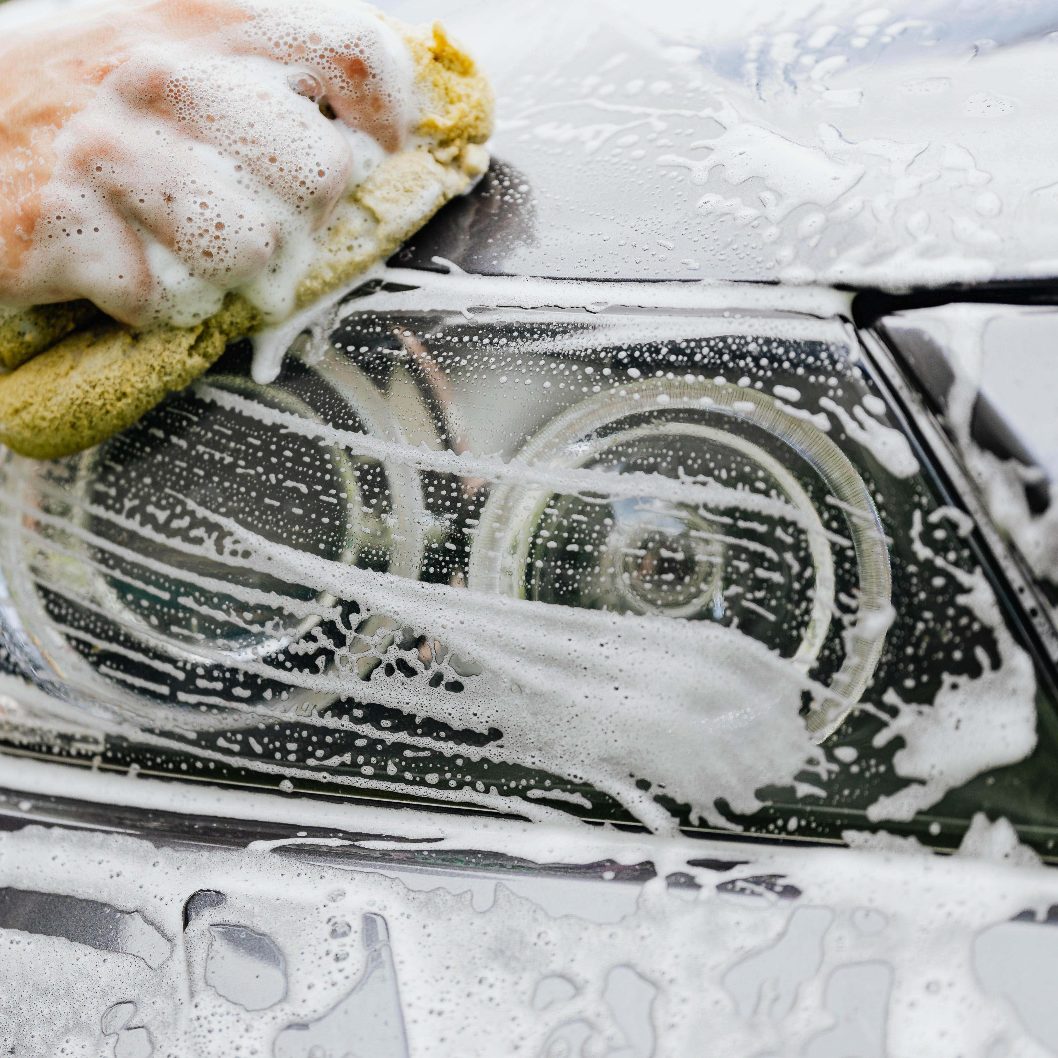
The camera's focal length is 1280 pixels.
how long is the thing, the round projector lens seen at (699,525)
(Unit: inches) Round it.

About 4 inches.

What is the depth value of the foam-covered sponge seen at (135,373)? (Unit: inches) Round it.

About 15 inches.

